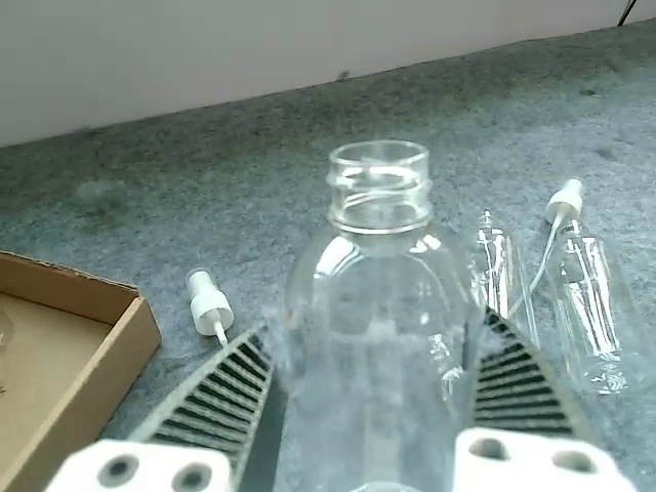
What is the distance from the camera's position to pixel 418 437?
104 millimetres

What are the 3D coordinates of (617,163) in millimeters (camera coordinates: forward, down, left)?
(395, -70, -247)

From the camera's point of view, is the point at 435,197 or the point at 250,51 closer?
the point at 435,197

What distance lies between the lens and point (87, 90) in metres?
0.418

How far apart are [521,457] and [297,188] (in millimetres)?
320

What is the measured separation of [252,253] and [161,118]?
0.212m

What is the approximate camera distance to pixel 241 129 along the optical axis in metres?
0.438

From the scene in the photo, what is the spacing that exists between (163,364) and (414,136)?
0.290 metres

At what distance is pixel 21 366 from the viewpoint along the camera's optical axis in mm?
264

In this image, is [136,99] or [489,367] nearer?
[489,367]

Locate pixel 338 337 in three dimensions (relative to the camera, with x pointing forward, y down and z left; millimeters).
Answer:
(102, 20, -2)

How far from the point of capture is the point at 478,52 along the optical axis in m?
0.536

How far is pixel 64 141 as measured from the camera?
1.400 feet

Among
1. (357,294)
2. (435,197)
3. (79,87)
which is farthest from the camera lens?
(79,87)

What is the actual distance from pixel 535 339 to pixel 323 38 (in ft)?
1.153

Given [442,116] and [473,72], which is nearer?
[442,116]

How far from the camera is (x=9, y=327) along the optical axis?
282 mm

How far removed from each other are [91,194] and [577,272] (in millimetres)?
367

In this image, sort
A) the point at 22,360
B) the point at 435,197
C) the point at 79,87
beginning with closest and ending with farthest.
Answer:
the point at 22,360
the point at 435,197
the point at 79,87

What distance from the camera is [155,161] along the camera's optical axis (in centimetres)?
40.4

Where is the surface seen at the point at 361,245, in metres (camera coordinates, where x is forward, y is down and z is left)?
(0.100, 0.000, -0.007)

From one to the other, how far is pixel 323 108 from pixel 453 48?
0.186 m

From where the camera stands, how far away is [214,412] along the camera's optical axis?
9.4cm
